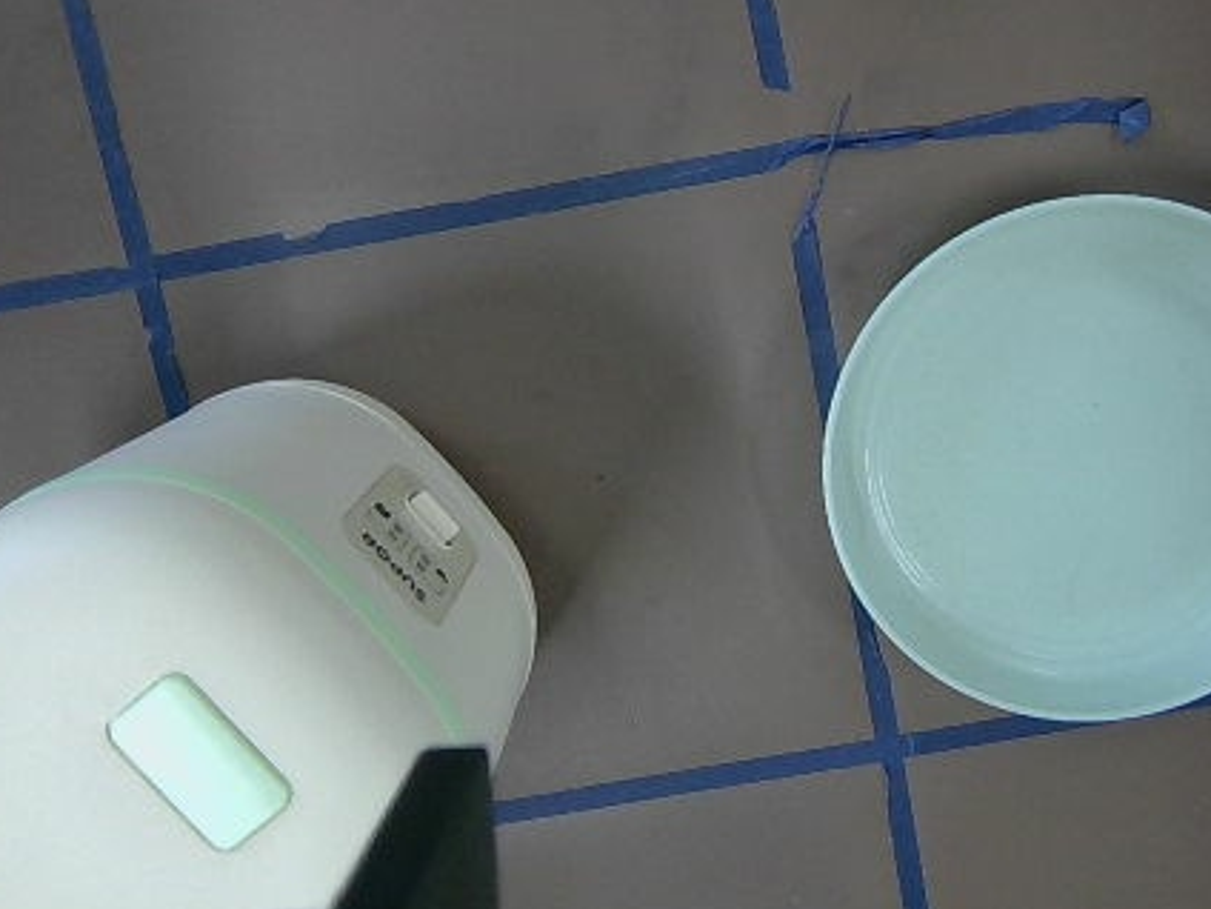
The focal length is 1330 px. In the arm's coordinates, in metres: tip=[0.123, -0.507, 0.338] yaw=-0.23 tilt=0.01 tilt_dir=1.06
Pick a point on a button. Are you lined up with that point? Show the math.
Button: pixel (435, 524)
Where the gripper would land: (821, 349)
Error right in the image: about -0.126 m
Error up in the image: about -0.042 m
Image right, in the arm's axes = (cos(yaw), sin(yaw)) = (cos(-0.23), sin(-0.23)) = (0.974, -0.228)
Image up, in the arm's axes = (-sin(yaw), cos(yaw)) = (0.228, 0.974)
Move = error right * image right + error up * image up = -0.126 * (0.974, -0.228) + (-0.042) * (0.228, 0.974) = (-0.132, -0.012) m
Target = tip + move = (0.123, -0.507) + (-0.132, -0.012) = (-0.009, -0.519) m
Distance to move = sqrt((-0.132)^2 + (-0.012)^2) = 0.133 m
Lined up (within 0.02 m)? 0.133 >= 0.02, so no
